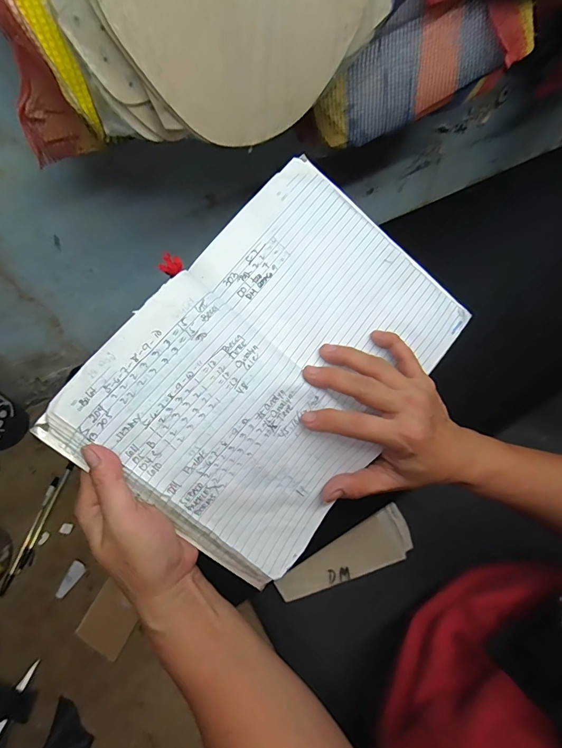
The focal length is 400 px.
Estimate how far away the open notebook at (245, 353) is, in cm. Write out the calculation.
Endpoints: (367, 217), (141, 501)
Actual span ~ 27.0 cm
Span in the image = sqrt((367 - 141)**2 + (501 - 217)**2) = 363 px
Depth = focal length * actual span / span in the image = 400 * 27.0 / 363 = 29.8 cm
